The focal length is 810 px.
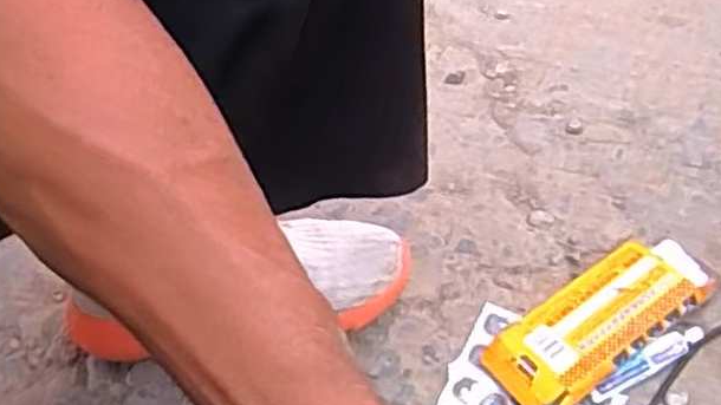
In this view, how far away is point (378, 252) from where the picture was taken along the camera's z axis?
2.060 feet

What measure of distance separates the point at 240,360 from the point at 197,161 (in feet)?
0.226

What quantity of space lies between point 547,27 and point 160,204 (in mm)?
664

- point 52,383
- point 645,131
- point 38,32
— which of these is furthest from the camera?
point 645,131

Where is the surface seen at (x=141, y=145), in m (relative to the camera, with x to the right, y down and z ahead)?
(-0.072, -0.019, 0.268)

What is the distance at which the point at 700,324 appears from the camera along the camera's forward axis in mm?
640

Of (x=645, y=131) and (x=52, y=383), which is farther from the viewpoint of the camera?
(x=645, y=131)

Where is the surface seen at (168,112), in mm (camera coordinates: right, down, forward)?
(-65, -30, 273)

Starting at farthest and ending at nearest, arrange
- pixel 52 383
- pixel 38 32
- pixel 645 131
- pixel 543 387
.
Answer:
pixel 645 131 > pixel 52 383 > pixel 543 387 > pixel 38 32

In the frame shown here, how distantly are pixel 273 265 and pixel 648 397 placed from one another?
443 millimetres

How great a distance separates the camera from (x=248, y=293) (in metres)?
0.270

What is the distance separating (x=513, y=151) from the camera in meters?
0.768

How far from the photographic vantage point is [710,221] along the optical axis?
0.704m

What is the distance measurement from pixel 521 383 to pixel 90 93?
43.9 centimetres

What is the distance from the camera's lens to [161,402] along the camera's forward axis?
0.655 meters

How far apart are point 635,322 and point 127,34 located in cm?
47.3

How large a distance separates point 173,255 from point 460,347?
16.68 inches

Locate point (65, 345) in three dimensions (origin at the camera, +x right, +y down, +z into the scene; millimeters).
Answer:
(-257, 124, 702)

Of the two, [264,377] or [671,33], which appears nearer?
[264,377]

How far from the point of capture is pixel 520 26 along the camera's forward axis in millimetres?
856

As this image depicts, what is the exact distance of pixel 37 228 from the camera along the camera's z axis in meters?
0.283

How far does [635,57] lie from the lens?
2.695ft

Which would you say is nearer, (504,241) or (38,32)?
(38,32)
